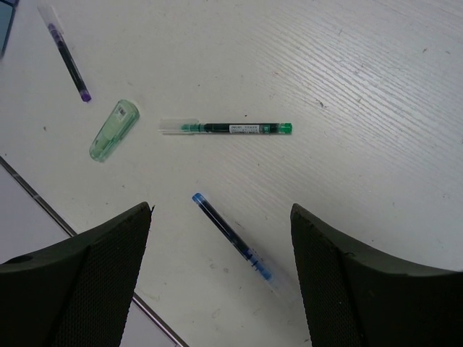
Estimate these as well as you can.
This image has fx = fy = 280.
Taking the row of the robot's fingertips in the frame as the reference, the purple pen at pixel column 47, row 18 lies above it.
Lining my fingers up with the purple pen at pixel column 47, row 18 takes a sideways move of 24 cm to the left.
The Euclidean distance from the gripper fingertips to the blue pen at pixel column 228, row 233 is 14 cm.
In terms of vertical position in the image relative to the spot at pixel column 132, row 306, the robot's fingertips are further up.
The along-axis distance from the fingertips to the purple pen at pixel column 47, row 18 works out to 31 cm.
